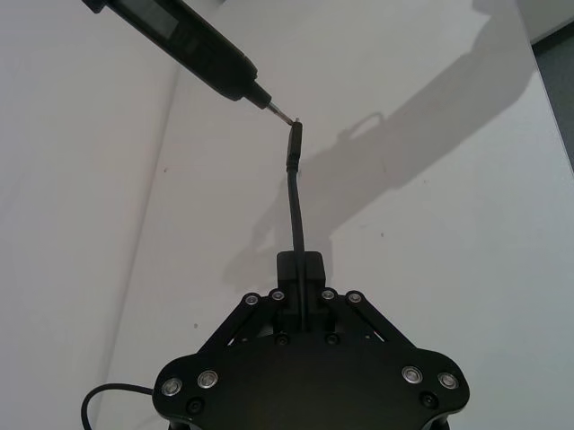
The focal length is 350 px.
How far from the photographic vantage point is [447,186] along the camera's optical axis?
285mm

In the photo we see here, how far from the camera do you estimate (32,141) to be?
0.541 m

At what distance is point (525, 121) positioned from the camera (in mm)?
267

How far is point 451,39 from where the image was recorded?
34.8cm

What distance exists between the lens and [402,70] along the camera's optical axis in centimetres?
37.3

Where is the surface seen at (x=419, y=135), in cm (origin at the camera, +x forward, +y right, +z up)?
(32.4, 12.2, 7.3)

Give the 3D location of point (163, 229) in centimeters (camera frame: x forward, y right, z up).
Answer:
(56.8, -19.8, -2.3)

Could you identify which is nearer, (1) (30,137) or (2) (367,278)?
(2) (367,278)

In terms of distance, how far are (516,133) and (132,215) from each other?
0.595m

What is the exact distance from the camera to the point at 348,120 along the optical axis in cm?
39.1

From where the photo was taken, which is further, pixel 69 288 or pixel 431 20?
pixel 69 288

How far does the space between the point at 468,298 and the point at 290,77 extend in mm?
389

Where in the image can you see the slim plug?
(294, 143)

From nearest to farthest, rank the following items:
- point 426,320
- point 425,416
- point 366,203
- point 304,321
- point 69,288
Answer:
point 425,416 → point 304,321 → point 426,320 → point 366,203 → point 69,288

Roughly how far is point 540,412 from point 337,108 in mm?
331

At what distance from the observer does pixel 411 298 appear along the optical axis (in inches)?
10.40

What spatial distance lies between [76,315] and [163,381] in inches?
19.03

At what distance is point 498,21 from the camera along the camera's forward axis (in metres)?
0.322
